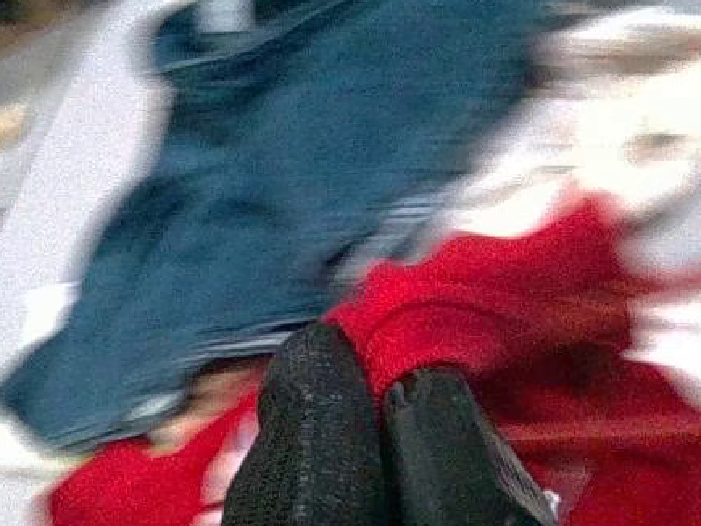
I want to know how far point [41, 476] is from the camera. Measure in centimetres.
44.3 cm
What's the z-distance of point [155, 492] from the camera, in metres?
0.320 m
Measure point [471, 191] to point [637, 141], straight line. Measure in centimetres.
7.6 cm
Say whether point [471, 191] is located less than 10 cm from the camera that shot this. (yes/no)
no
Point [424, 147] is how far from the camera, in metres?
0.310 m
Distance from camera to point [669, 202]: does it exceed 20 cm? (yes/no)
yes
